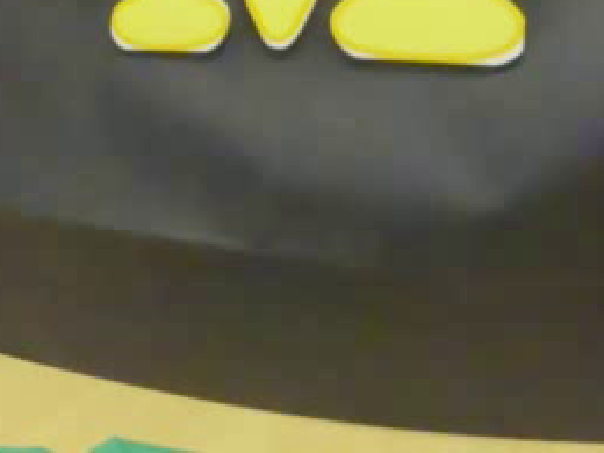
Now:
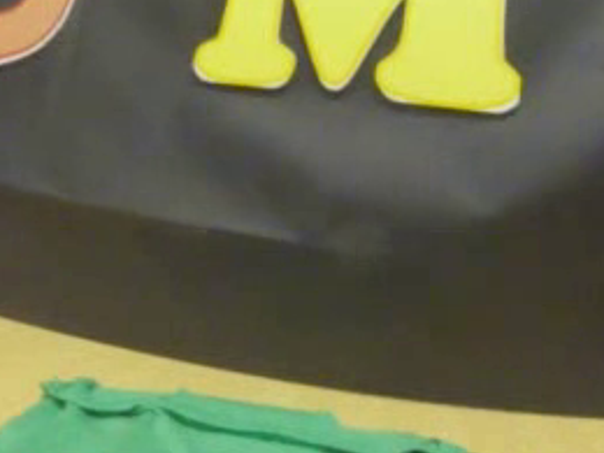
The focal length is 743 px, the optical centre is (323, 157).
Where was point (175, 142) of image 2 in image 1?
[100, 130]
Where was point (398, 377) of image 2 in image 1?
[397, 405]
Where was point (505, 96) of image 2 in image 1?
[504, 42]
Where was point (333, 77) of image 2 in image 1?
[277, 31]
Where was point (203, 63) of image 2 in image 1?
[122, 27]
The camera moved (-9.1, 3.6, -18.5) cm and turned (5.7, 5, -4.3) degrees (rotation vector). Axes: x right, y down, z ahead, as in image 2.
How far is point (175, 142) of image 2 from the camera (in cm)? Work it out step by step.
Match in image 1: (100, 130)
Lens distortion: too large to triangulate
Depth ~ 79.6 cm
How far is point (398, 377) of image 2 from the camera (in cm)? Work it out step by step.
Match in image 1: (397, 405)
Lens distortion: too large to triangulate
Depth ~ 77.5 cm
